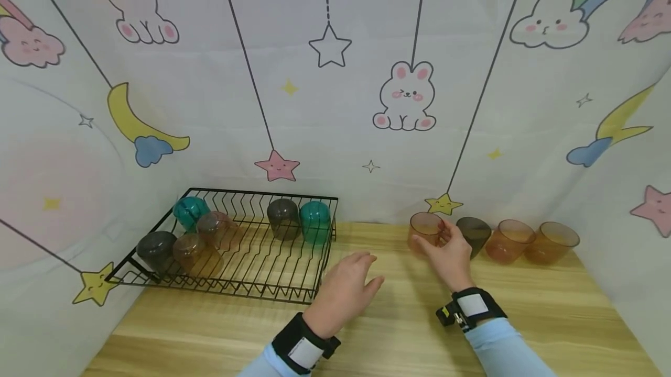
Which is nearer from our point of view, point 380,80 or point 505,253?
point 380,80

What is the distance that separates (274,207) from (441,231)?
39.5cm

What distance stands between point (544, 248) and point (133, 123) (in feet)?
3.222

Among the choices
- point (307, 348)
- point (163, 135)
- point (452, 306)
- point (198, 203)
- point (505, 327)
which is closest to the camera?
point (307, 348)

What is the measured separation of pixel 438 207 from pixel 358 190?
0.686 feet

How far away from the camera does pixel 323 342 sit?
34.9 centimetres

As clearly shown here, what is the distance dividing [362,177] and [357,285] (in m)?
0.299

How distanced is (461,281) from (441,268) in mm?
40

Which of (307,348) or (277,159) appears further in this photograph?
(277,159)

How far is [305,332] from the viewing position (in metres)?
0.352

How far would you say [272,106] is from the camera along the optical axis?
0.501 metres

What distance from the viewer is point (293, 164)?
599 mm

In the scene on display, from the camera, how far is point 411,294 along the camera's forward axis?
0.555 m

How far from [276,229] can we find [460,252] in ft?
1.360

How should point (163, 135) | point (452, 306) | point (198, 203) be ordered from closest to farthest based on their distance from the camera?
point (452, 306) → point (163, 135) → point (198, 203)

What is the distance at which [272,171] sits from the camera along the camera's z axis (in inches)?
24.22

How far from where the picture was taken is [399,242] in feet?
2.168

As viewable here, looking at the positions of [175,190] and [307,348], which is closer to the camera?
[307,348]

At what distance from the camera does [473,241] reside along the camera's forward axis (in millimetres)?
596

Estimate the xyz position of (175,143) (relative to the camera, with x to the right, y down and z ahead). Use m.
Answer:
(-0.377, -0.115, 0.591)

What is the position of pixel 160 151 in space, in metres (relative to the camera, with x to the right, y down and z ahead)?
(-0.427, -0.099, 0.612)

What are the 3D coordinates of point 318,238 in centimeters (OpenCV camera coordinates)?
(-5.2, 13.4, 61.5)

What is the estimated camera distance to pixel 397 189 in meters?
0.628
